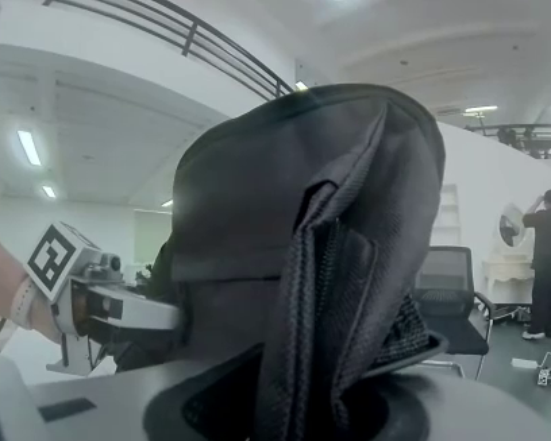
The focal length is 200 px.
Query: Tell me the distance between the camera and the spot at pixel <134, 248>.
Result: 5.07 m.
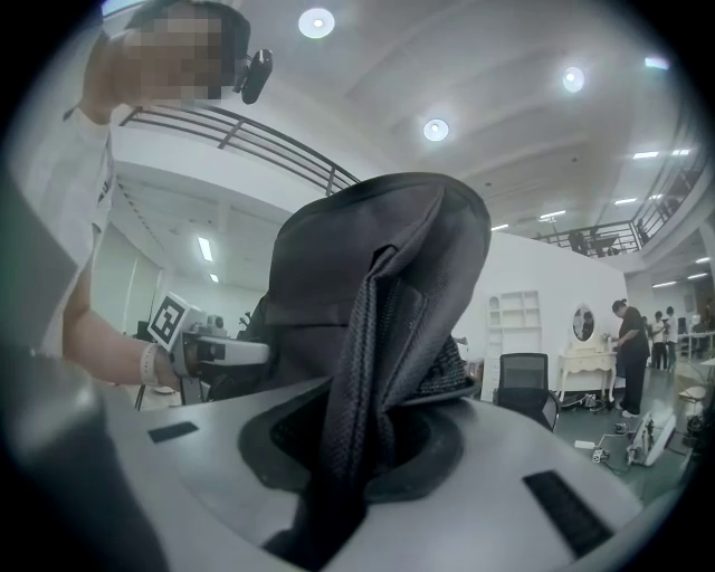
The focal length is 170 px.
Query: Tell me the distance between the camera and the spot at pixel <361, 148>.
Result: 2.85 m.
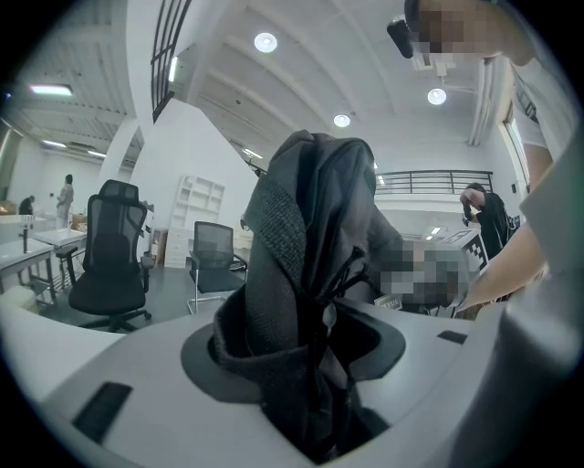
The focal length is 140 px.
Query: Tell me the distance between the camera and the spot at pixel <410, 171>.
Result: 3.20 m.
